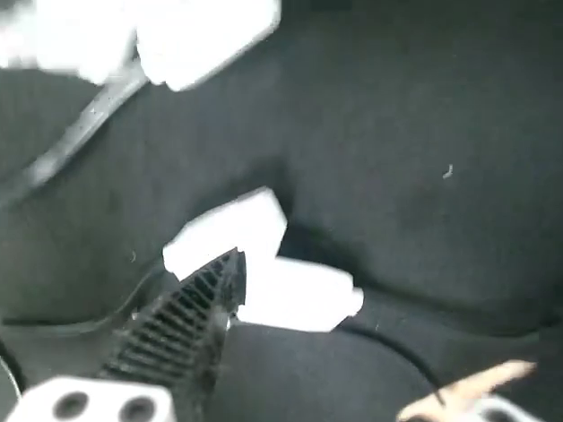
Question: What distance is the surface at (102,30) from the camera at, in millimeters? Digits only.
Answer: 151

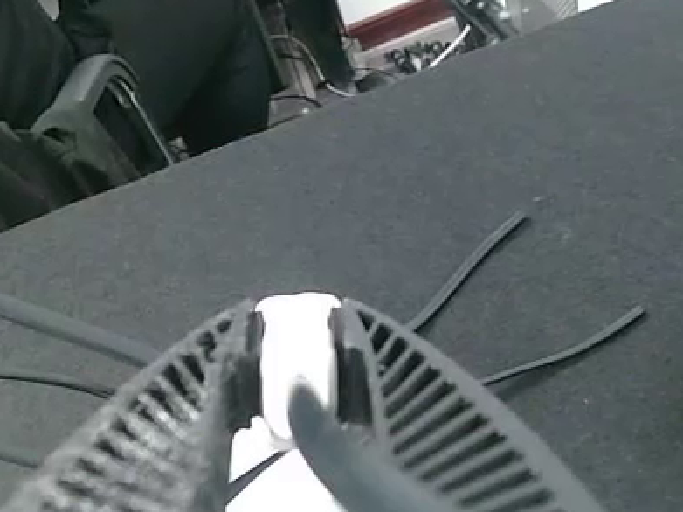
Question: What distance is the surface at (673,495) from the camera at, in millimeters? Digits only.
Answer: 254

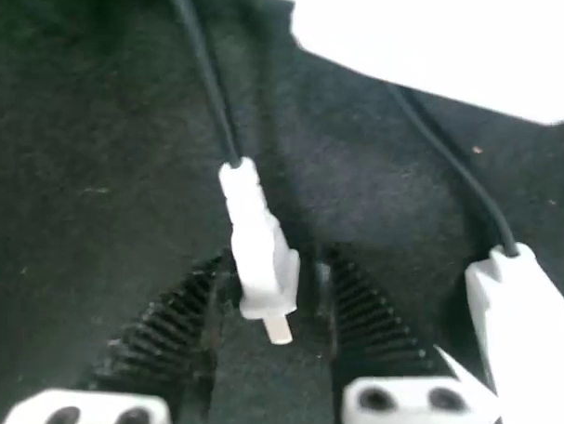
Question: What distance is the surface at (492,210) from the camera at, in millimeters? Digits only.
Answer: 114

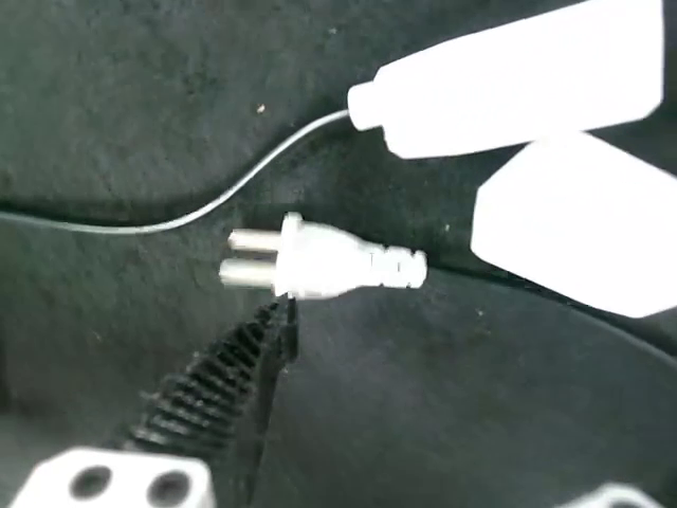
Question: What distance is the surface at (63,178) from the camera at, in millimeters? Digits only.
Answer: 144

